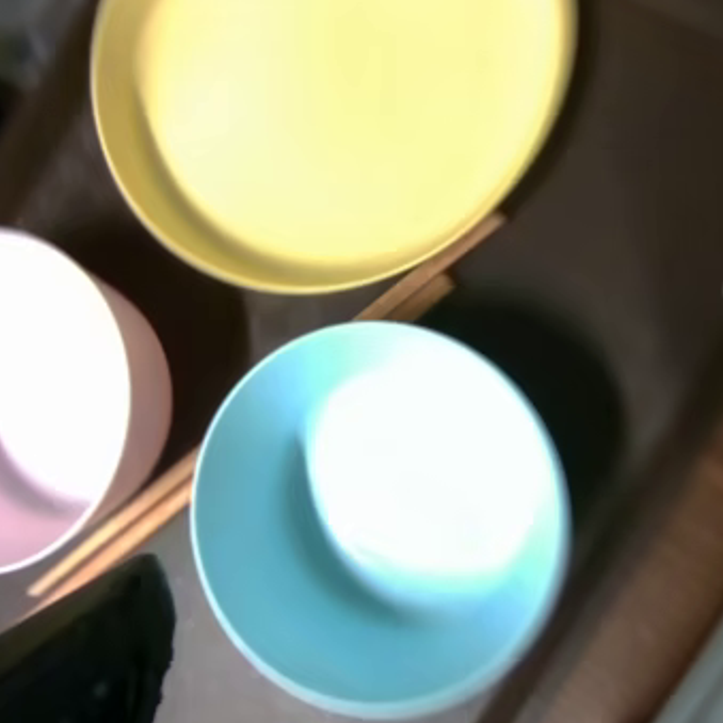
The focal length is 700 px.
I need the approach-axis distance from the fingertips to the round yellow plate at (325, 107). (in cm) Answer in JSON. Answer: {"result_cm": 22.3}
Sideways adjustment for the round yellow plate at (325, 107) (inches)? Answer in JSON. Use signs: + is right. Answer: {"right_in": -2.2}
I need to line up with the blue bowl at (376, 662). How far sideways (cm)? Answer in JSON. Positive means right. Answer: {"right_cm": -2.8}
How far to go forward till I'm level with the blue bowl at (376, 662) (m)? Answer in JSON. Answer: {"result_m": 0.098}
